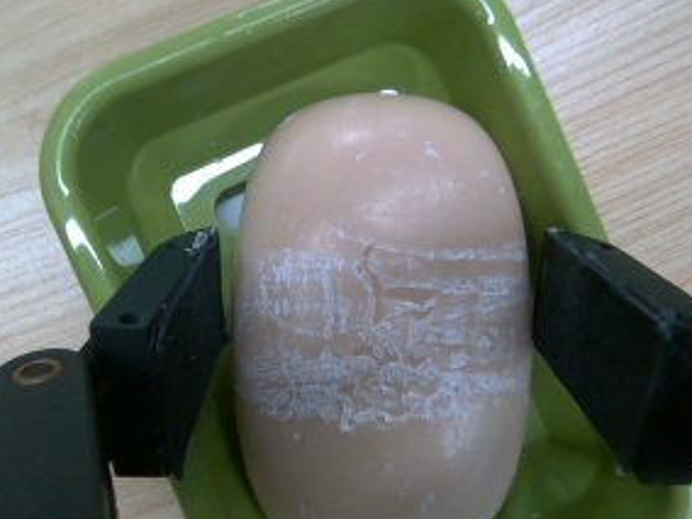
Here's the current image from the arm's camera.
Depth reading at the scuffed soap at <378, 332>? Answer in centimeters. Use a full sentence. Judging by eye, the scuffed soap at <378, 332> is 7.8 cm from the camera.
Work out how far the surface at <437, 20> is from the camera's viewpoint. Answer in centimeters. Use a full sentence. The camera sees the surface at <437, 20> at a depth of 10.2 cm.
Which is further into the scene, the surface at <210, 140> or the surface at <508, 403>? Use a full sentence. From the camera's viewpoint, the farther of the surface at <210, 140> and the surface at <508, 403> is the surface at <210, 140>.
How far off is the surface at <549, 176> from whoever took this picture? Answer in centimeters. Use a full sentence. The distance between the lens and the surface at <549, 176> is 9.8 cm.
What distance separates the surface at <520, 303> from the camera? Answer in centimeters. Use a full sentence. The z-distance from the camera to the surface at <520, 303> is 8.4 cm.
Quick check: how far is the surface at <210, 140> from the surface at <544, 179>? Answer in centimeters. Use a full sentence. The real-world distance between the surface at <210, 140> and the surface at <544, 179> is approximately 6.9 cm.
